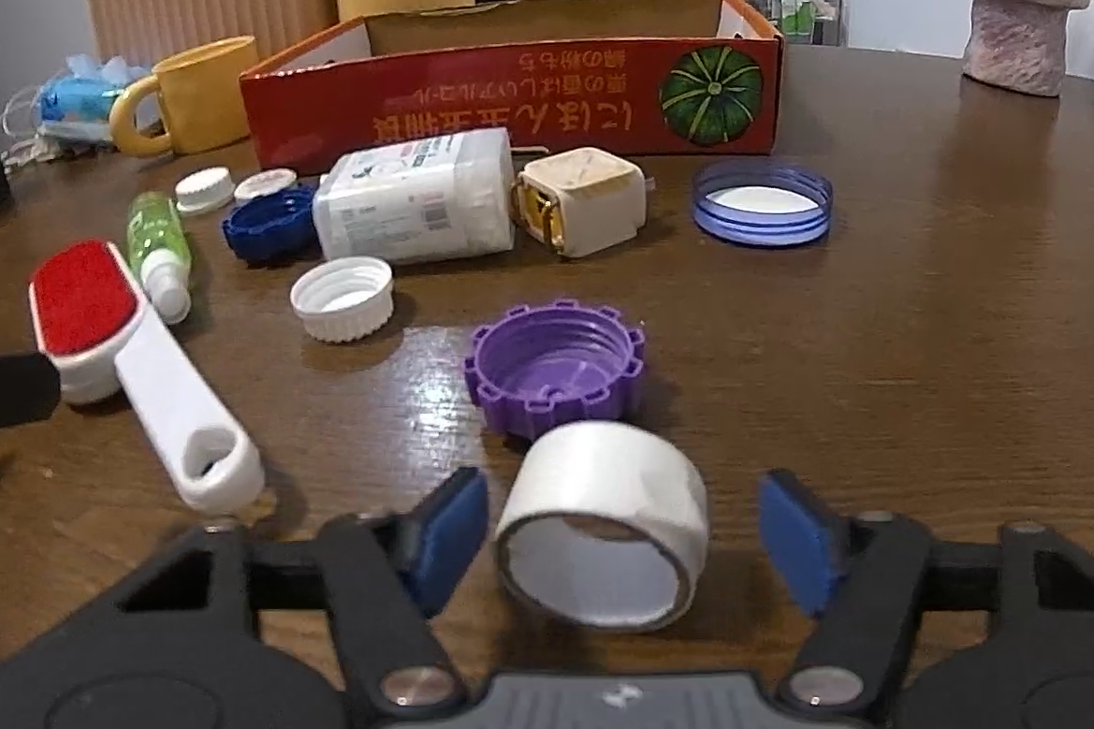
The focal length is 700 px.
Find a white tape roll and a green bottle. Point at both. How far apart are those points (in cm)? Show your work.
White tape roll: at (646, 515), depth ≈ 12.9 cm
Green bottle: at (156, 240), depth ≈ 28.0 cm
Difference across the image ≈ 24.2 cm
Depth difference = 28.0 - 12.9 = 15.1 cm
Total distance = √(difference across the image² + depth difference²) = √(24.2² + 15.1²) = 28.5 cm
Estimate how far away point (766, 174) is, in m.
0.355
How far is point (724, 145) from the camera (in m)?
0.401
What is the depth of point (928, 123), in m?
0.472
